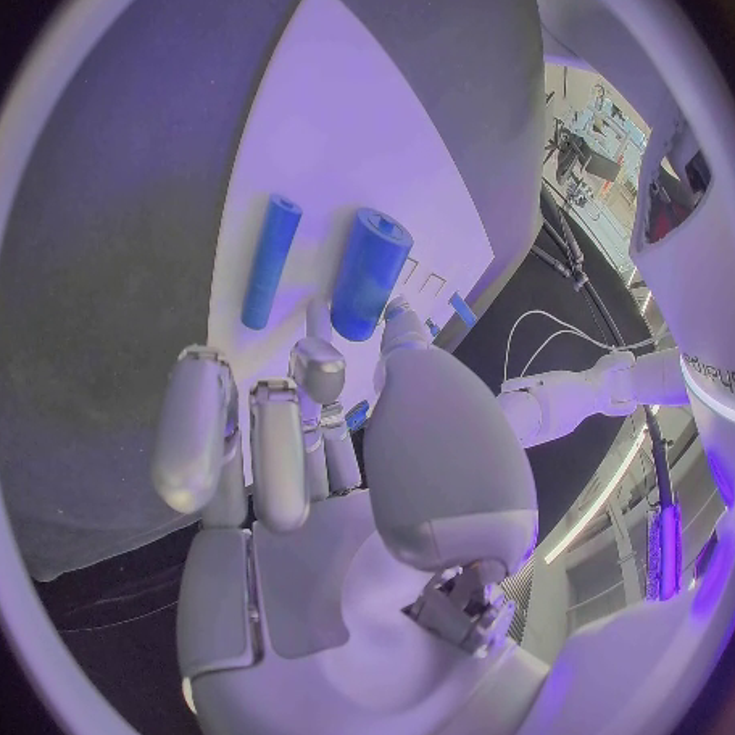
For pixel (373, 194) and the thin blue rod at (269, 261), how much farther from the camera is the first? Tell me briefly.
Around 2.6 cm deeper.
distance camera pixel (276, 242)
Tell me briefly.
Estimated at 7.6 cm.
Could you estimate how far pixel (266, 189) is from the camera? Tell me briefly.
About 7.1 cm.
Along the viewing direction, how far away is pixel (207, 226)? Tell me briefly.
Around 6.6 cm.
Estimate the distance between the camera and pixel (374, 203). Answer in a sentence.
The depth is 11.1 cm.
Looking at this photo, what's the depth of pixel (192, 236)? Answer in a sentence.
It's about 6.4 cm away.
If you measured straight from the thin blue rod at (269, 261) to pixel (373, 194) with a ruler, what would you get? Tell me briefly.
About 6.5 cm, straight-line.
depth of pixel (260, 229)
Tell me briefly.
Approximately 8.0 cm.
